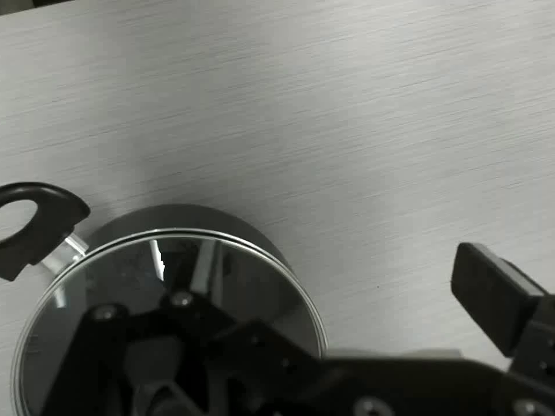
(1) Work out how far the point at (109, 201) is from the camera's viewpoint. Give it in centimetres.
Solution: That's 39.9 centimetres.
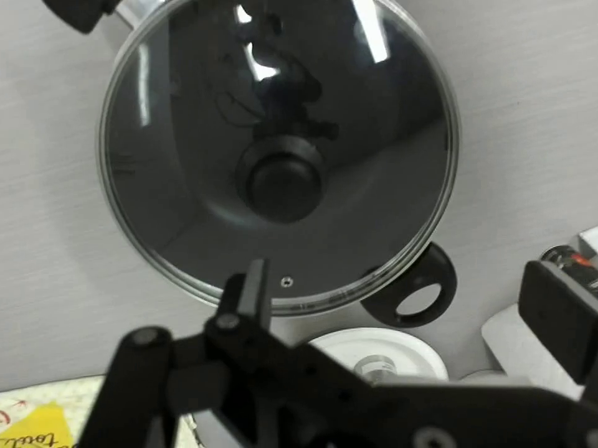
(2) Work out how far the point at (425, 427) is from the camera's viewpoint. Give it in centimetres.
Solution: That's 7.6 centimetres.
